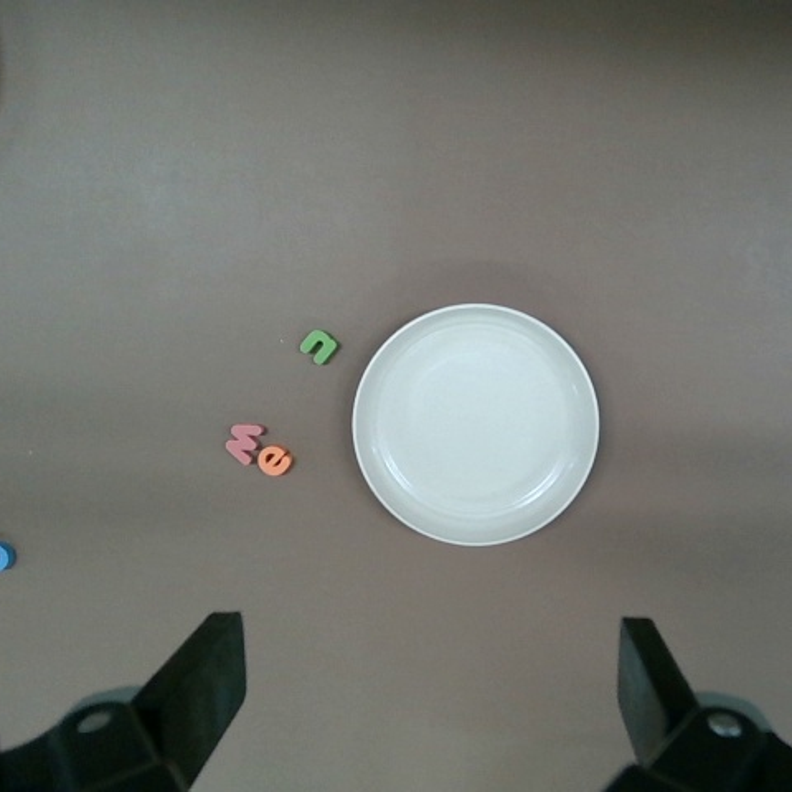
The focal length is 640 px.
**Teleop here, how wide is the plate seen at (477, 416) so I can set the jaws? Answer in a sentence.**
I'd put it at 0.198 m.

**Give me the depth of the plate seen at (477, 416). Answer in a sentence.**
The camera is 0.531 m from the plate seen at (477, 416).

